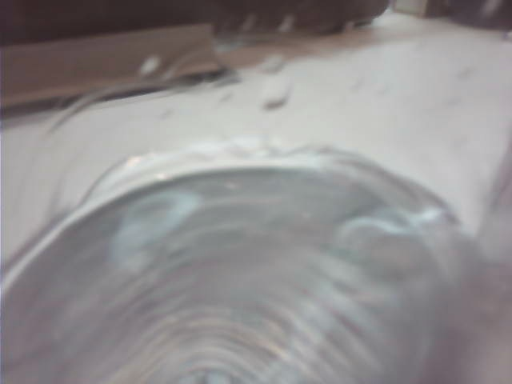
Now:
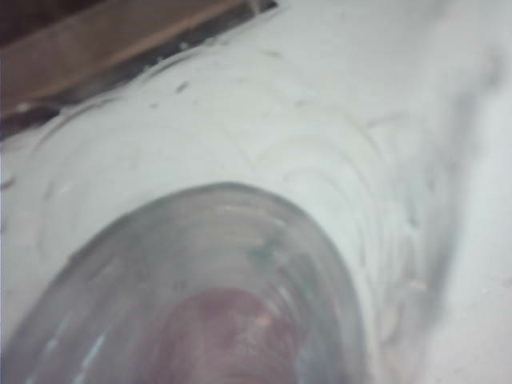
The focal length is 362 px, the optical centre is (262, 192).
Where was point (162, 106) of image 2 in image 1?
[133, 126]
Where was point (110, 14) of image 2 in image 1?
[95, 49]
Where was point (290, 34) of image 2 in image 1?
[251, 96]
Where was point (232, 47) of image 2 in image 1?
[201, 97]
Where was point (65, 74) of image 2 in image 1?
[36, 88]
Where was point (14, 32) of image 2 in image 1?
out of view
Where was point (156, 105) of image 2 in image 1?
[127, 124]
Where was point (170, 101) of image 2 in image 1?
[141, 124]
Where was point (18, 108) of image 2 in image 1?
out of view
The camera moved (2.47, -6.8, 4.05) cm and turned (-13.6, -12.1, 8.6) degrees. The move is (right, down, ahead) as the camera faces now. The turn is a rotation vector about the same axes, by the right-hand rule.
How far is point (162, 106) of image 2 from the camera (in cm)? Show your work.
Same point in image 1: (133, 126)
Lens distortion: small
Without the rotation = (133, 126) rotated by (13.6, 12.1, -8.6) degrees = (194, 53)
Shift in y = 53 - 106 = -53 px
Pixels from centre = 53 - 192 = -139 px
Depth = (focal length × move down - pixels from centre × move ahead) / shift = (362 × (-6.8) - (-139) × 4.05) / (-53) = (-2461.6 - (-562.95)) / (-53) = -1898.65 / (-53) = 35.8 cm
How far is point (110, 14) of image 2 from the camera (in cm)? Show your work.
Same point in image 1: (95, 49)
Lens distortion: small
Without the rotation = (95, 49) rotated by (13.6, 12.1, -8.6) degrees = (141, -22)
Shift in y = -22 - 14 = -36 px
Pixels from centre = -22 - 192 = -214 px
Depth = (focal length × move down - pixels from centre × move ahead) / shift = (362 × (-6.8) - (-214) × 4.05) / (-36) = (-2461.6 - (-866.7)) / (-36) = -1594.9 / (-36) = 44.3 cm
